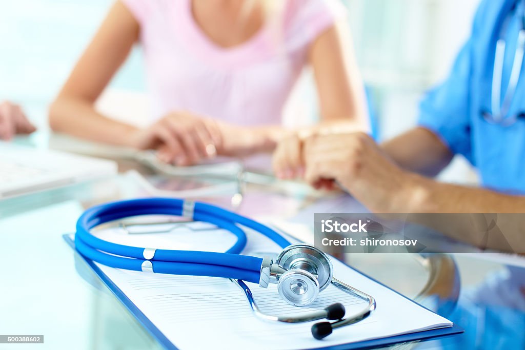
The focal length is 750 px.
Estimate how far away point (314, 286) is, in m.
0.603
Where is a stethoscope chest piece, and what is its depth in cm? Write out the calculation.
Pixel: (303, 274)
Edges: (294, 305), (311, 245)
Span in pixels = √((311 - 294)² + (305 - 245)²) = 62 px
True span ≈ 5.0 cm
Depth = focal length × true span / span in pixels = 750 × 5.0 / 62 = 60.5 cm
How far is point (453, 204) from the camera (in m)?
0.865
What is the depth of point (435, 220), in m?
0.859
